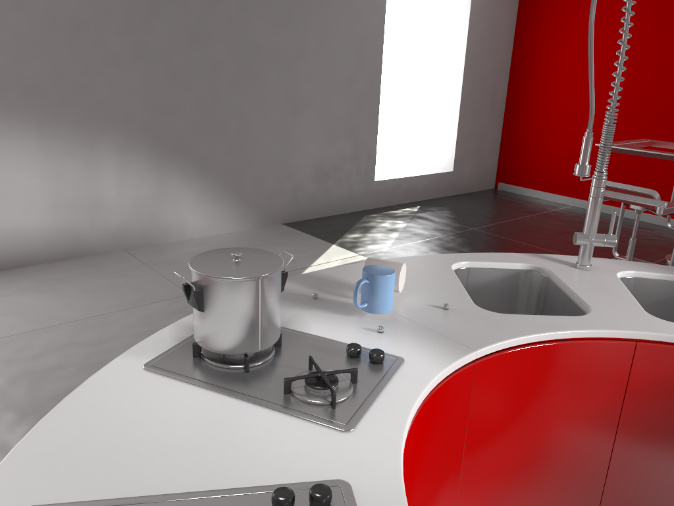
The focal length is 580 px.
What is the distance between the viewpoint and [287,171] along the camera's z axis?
213 inches

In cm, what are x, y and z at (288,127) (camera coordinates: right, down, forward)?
(-44, -114, 528)

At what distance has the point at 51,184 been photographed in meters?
4.11

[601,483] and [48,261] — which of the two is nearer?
[601,483]

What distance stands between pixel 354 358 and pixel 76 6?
373 centimetres

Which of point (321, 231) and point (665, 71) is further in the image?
point (665, 71)

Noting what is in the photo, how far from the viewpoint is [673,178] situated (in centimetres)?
598

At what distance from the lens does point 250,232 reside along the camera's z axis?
17.0ft

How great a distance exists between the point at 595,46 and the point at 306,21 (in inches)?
131

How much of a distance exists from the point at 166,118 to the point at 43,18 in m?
1.05

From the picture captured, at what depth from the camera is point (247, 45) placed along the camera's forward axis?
15.8ft

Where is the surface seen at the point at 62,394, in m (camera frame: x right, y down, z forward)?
(-1.23, 0.64, 2.62)

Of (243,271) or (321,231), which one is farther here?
(321,231)

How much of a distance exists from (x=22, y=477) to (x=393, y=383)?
644mm

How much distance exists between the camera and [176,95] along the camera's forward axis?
4.52 meters

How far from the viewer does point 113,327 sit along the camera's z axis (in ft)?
10.8

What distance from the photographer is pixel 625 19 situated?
1.64 metres

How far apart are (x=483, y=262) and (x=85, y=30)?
341 centimetres

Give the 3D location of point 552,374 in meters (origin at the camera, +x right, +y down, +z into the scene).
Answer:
(0.53, 0.30, 1.44)

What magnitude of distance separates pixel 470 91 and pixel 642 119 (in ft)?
6.07

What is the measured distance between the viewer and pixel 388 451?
37.1 inches

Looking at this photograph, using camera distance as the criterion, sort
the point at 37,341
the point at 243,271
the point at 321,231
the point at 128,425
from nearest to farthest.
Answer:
the point at 128,425
the point at 243,271
the point at 37,341
the point at 321,231

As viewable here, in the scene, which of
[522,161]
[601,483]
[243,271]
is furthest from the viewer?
[522,161]
